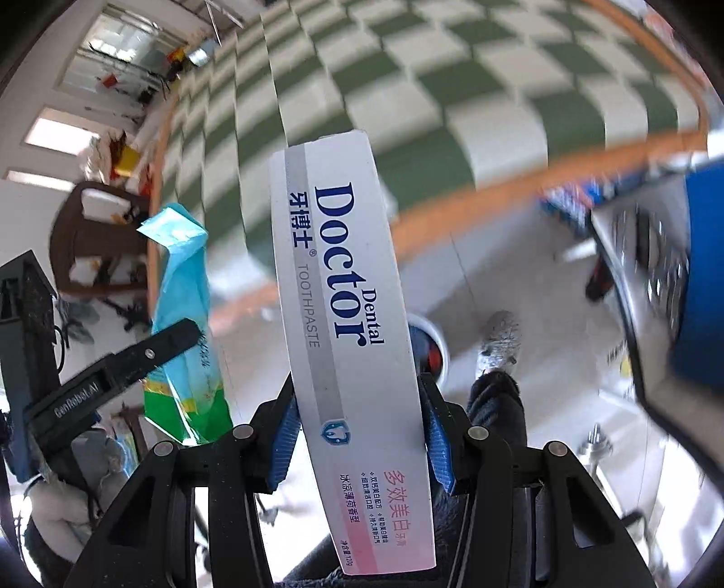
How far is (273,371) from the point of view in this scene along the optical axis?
3.538 feet

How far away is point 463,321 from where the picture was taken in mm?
792

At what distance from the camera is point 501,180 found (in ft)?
0.620

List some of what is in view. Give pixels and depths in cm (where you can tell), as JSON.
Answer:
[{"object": "snack bag", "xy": [183, 290]}, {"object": "blue-topped stand", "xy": [706, 281]}, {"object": "white toothpaste box", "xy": [344, 290], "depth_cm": 10.2}, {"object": "brown chair", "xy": [91, 235]}, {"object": "white trash bin", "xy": [432, 337]}]

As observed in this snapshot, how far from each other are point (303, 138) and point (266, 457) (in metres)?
0.256

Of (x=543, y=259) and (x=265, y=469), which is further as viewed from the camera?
(x=543, y=259)

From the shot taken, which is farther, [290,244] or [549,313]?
[549,313]

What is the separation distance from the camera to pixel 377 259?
0.104 metres

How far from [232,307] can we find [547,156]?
0.359 meters

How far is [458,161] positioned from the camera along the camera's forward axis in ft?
0.584

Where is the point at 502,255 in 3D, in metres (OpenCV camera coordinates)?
(0.420, -0.164, 0.747)

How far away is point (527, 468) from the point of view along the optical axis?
62 millimetres

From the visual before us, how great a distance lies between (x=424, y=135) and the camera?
17.9 cm

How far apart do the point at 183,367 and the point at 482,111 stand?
27.2cm

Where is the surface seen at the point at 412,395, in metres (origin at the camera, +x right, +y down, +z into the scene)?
(0.019, 0.031, 0.099)

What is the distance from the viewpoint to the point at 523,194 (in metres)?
0.202

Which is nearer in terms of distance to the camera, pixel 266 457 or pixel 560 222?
pixel 266 457

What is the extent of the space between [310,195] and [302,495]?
4.193 ft
